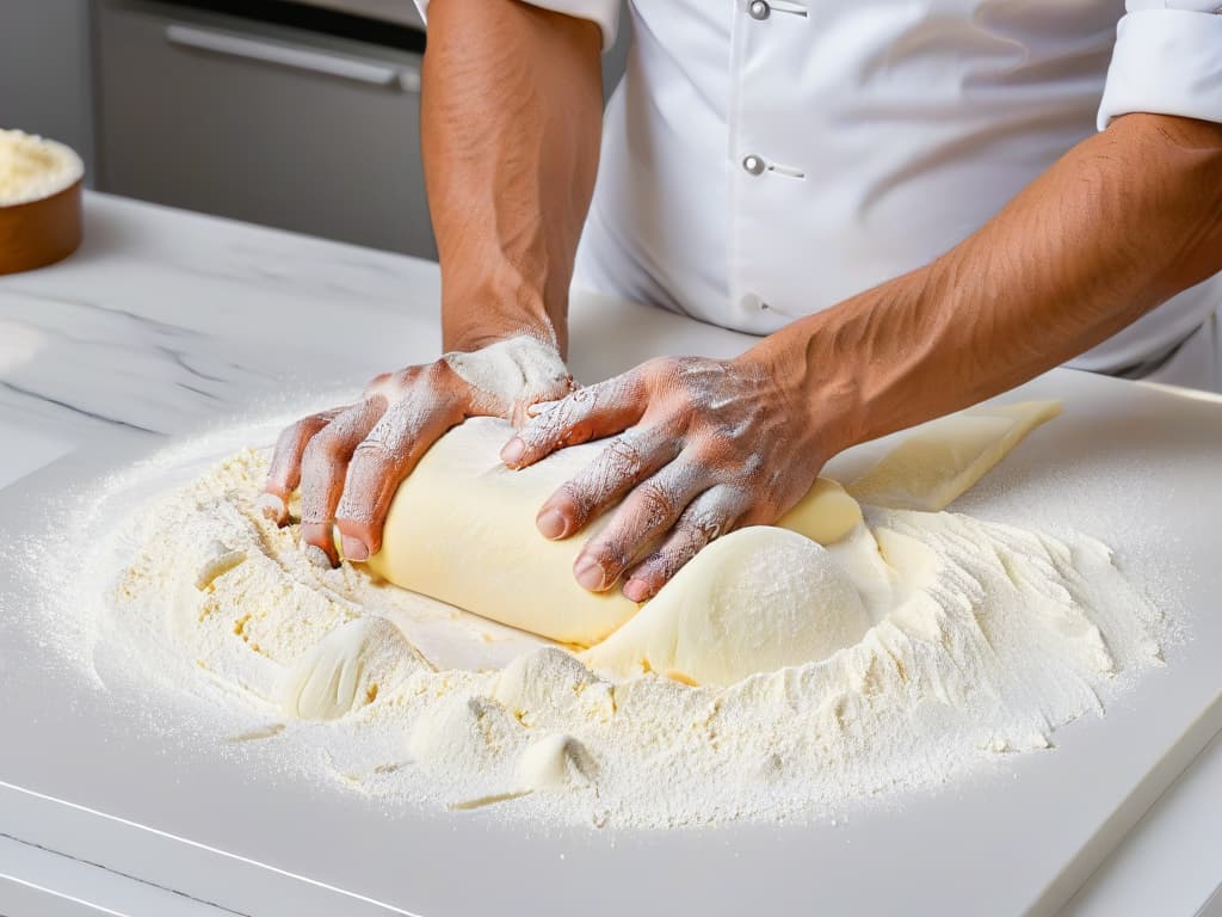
**How far does the dough @ (x=504, y=543) sit from the surface at (x=1130, y=522) in meters?**
0.39

**the surface at (x=856, y=639) further from lens than the surface at (x=1025, y=436)**
no

**Please compute the straight-line distance between the surface at (x=856, y=639) and the surface at (x=1025, y=436). Give it in meters.**
0.29

**Camera-to-surface at (x=180, y=645) range in meters?**
1.33

**does the camera sit more than 2.2 m from the dough @ (x=504, y=543)**
no

